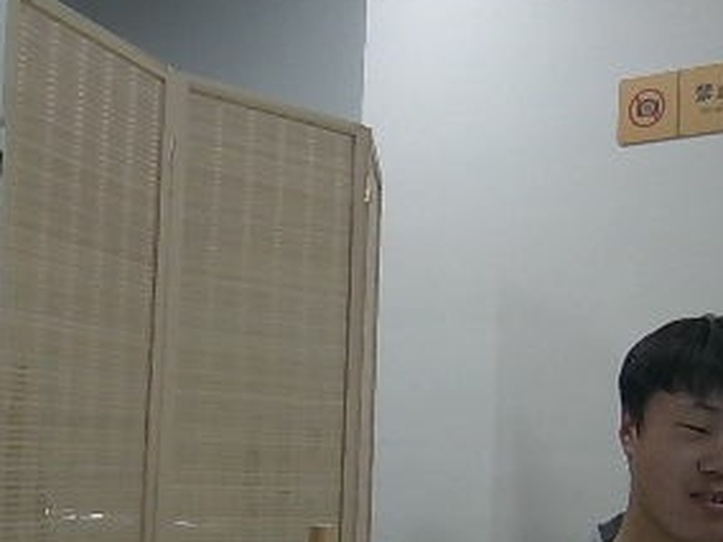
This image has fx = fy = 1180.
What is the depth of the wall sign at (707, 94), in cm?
260.0
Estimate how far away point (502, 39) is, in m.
2.86
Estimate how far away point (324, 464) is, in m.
2.03
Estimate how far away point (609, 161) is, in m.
2.67
